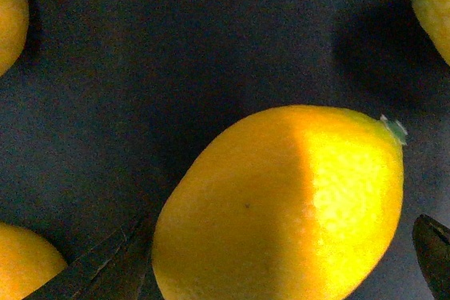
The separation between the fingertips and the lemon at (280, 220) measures 0.03 meters.
